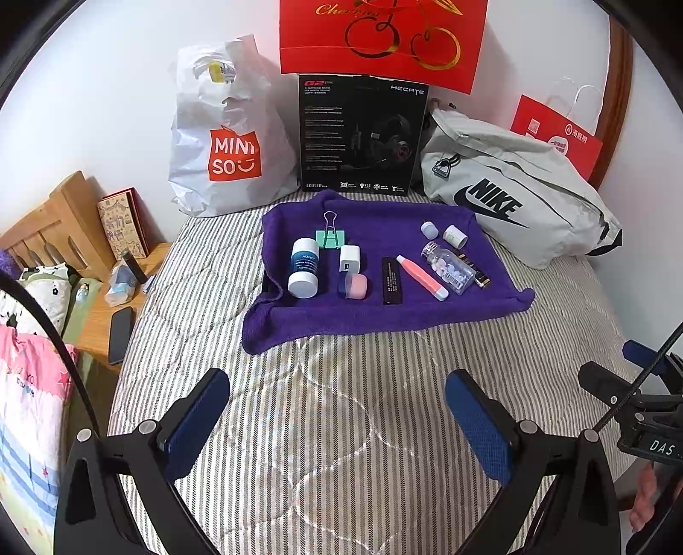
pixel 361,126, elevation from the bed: 14 cm.
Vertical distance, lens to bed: 27 cm.
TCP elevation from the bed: 14 cm.
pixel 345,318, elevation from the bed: 3 cm.
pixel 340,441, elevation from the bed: 0 cm.
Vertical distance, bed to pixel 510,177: 13 cm.
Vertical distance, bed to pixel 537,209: 11 cm.
